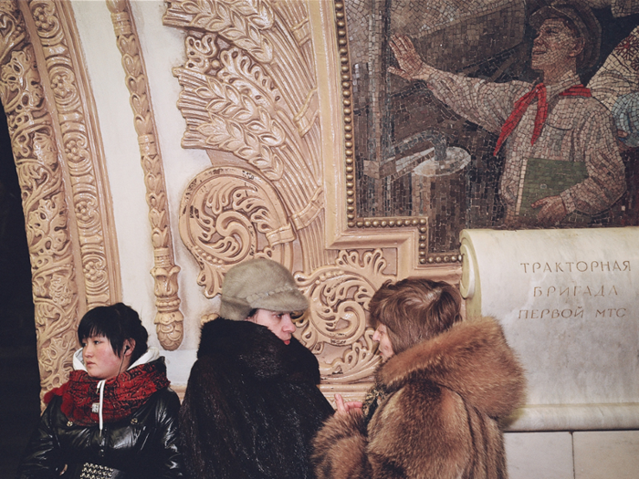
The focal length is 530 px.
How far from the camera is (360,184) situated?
2545mm

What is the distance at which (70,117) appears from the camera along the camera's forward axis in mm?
2594

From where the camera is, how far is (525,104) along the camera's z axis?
248 centimetres

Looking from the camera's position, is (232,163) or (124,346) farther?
(232,163)

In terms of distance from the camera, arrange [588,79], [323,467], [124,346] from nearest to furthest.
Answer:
1. [323,467]
2. [124,346]
3. [588,79]

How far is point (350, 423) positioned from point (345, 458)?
0.40 feet

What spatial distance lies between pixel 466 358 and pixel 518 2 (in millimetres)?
1767

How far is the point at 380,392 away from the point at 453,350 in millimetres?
328

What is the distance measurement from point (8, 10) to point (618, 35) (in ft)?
9.33

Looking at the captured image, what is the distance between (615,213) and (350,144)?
1.32m

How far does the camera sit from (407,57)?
2461mm

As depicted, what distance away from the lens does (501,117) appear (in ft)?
8.18

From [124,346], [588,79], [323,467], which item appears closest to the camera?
[323,467]

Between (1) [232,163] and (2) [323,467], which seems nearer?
(2) [323,467]

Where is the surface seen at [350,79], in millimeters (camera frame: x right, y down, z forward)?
(148, -750, 2475)

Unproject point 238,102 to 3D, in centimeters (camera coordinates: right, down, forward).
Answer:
(-39, -66, 255)

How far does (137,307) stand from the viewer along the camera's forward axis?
8.87 feet

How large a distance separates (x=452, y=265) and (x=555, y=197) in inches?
23.0

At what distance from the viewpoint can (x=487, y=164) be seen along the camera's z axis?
253 cm

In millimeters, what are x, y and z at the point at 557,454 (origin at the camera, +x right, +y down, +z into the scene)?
(969, 878, 2148)

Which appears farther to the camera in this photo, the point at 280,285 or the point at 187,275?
the point at 187,275

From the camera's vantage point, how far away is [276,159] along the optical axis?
2.59 m

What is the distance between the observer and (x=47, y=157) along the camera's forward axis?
103 inches
